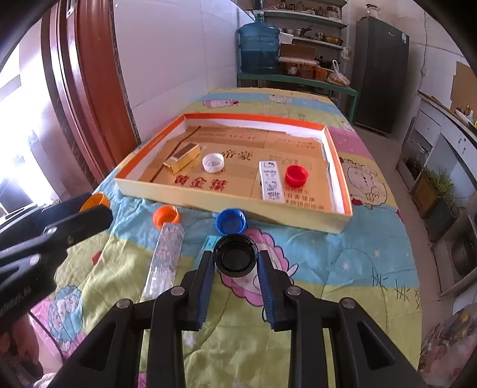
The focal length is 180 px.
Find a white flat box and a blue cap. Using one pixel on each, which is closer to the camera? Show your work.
White flat box: at (270, 181), depth ~ 21.8 cm
Blue cap: at (231, 221), depth ~ 19.3 cm
Comparison: 19.3 < 21.8
Closer to the camera: blue cap
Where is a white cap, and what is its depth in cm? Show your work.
Location: (213, 162)
Opposite edges: (202, 164), (224, 162)
Size in the image = sqrt((224 - 202)**2 + (164 - 162)**2) = 22 px
Physical size ~ 3.2 cm
Depth = focal length * physical size / size in the image = 180 * 3.2 / 22 = 26.2 cm
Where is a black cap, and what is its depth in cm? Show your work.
Location: (235, 255)
Opposite edges: (233, 234), (239, 277)
Size in the image = sqrt((239 - 233)**2 + (277 - 234)**2) = 43 px
Physical size ~ 3.1 cm
Depth = focal length * physical size / size in the image = 180 * 3.1 / 43 = 13.0 cm
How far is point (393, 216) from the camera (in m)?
0.192
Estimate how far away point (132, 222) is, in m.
0.201
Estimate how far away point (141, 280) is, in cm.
15.5
